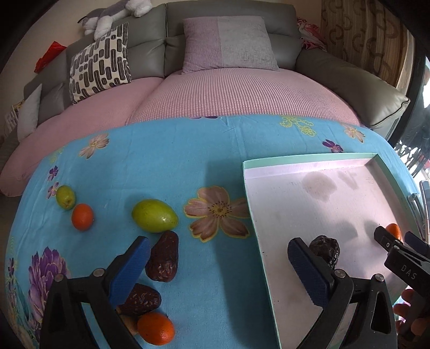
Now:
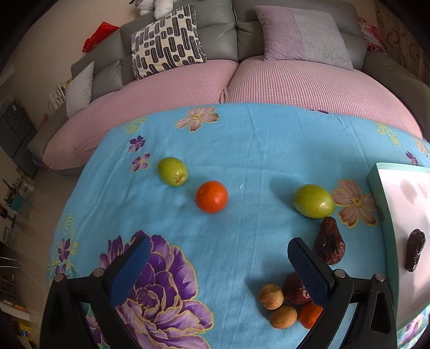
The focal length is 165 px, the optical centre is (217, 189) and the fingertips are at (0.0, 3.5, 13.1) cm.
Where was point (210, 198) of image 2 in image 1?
[78, 219]
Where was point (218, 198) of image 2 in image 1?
[83, 218]
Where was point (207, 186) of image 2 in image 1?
[77, 209]
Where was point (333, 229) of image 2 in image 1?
[165, 245]
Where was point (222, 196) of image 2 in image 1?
[86, 216]
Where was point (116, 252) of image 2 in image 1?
[36, 264]
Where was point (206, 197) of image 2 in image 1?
[76, 218]
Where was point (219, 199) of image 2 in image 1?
[84, 219]
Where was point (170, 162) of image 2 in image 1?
[61, 190]
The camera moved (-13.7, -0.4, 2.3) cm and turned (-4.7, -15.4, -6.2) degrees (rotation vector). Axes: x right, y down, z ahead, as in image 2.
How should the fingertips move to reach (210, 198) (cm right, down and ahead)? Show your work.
In image 1: (78, 219)
Lens distortion: too large to triangulate
Depth by eye: about 18.5 cm
Right of the camera = (x - centre x) * depth / focal length = (210 - 217) * 18.5 / 165 = -0.8 cm
Down from the camera = (y - centre y) * depth / focal length = (198 - 189) * 18.5 / 165 = 1.0 cm
Offset = (right, down, depth) - fingertips = (-0.8, 1.0, 18.5) - (0.0, 3.5, 13.1) = (-0.8, -2.5, 5.4) cm
Between the fingers? no
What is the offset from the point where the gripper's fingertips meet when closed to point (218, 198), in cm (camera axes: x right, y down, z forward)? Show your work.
In image 1: (83, 218)
Lens distortion: too large to triangulate
Depth by eye: about 18.6 cm
Right of the camera = (x - centre x) * depth / focal length = (218 - 217) * 18.6 / 165 = 0.1 cm
Down from the camera = (y - centre y) * depth / focal length = (198 - 189) * 18.6 / 165 = 1.0 cm
Offset = (right, down, depth) - fingertips = (0.1, 1.0, 18.6) - (0.0, 3.5, 13.1) = (0.1, -2.5, 5.5) cm
Between the fingers? no
